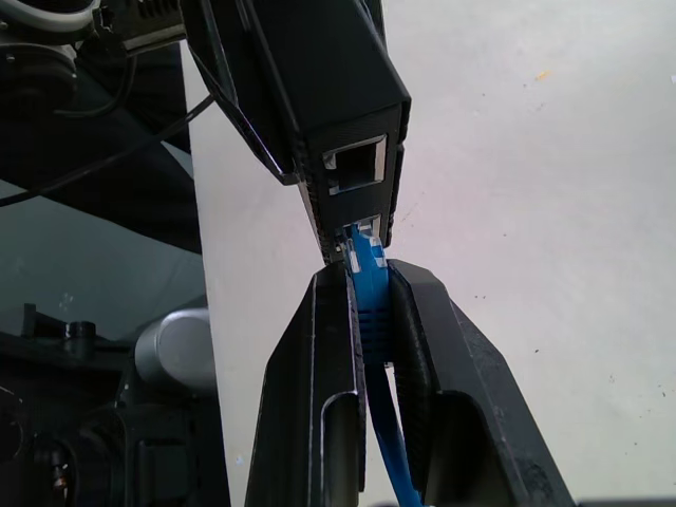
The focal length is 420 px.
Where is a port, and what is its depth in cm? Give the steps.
Position in the image: (355, 166)
Opposite edges: (328, 173), (385, 157)
Span in pixels = sqrt((385 - 328)^2 + (173 - 157)^2) = 59 px
Physical span: about 1.2 cm
Distance from the camera = focal length * physical span / span in pixels = 420 * 1.2 / 59 = 8.5 cm
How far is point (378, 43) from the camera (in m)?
0.076
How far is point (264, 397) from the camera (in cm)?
6.5
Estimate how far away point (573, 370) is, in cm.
17.9
